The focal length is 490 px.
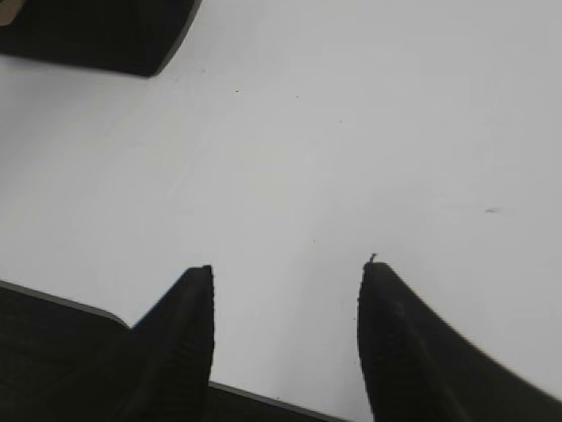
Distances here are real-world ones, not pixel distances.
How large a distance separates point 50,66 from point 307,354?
1.051ft

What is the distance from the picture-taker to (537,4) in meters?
0.459

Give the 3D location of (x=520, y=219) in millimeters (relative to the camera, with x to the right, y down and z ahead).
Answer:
(167, 6, 346)

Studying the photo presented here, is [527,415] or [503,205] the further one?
[503,205]

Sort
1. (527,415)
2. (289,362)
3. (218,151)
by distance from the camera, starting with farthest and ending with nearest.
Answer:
(218,151) → (289,362) → (527,415)

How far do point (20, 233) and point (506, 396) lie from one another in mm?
346

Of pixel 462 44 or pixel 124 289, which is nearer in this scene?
pixel 124 289

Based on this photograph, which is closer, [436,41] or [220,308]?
[220,308]

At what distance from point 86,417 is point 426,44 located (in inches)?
17.18

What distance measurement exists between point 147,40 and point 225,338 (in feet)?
0.794

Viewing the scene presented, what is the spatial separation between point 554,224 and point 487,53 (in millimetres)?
169

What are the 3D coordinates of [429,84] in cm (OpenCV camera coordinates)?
(12.3, -10.5, 41.0)

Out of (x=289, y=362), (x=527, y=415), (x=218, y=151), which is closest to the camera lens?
(x=527, y=415)

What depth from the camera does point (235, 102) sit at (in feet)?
1.319

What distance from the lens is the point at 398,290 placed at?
0.102 meters

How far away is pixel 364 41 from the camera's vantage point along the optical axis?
0.437 meters

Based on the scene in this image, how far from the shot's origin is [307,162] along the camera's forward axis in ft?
1.221

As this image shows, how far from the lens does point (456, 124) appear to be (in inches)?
15.28

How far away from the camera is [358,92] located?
1.333 ft

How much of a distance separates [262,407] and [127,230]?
0.148m

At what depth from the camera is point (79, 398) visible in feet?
0.227

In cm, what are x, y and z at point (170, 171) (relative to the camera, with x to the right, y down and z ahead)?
(-8.2, -2.9, 36.9)

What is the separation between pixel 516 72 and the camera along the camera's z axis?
416 millimetres
